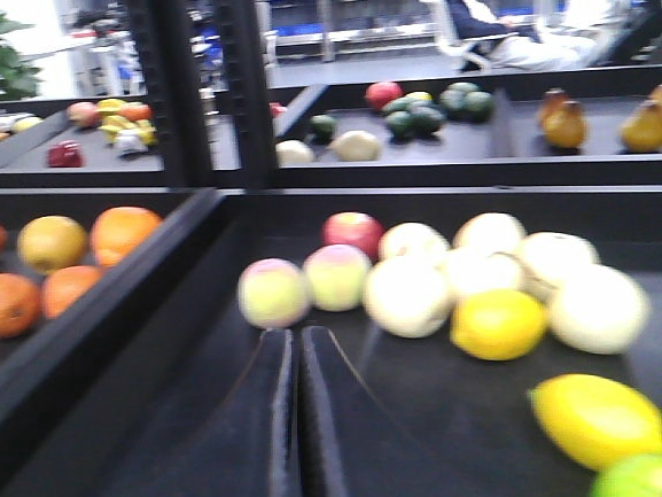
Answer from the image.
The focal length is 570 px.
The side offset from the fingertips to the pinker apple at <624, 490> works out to 19.3 centimeters right.
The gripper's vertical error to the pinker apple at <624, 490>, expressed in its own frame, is 18.8 centimeters down.
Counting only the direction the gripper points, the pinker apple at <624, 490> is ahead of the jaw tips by 14.9 centimeters.
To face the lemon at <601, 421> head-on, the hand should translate 21.6 centimeters right and 19.6 centimeters down.
